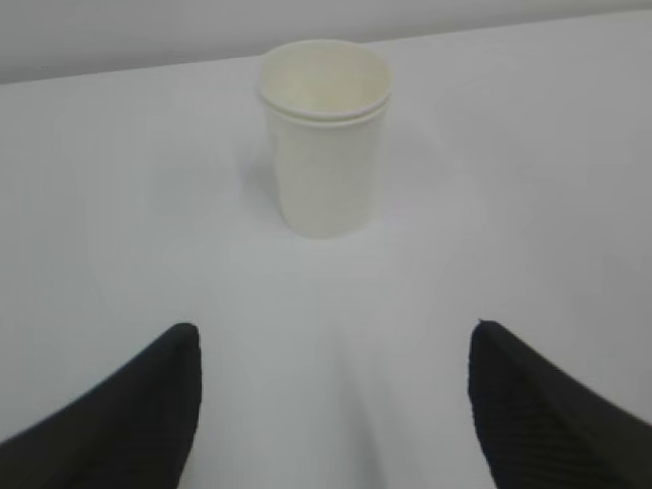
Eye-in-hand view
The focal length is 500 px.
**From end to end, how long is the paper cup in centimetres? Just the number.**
10.7

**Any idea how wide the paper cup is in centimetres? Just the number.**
5.4

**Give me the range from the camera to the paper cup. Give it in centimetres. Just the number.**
23.0

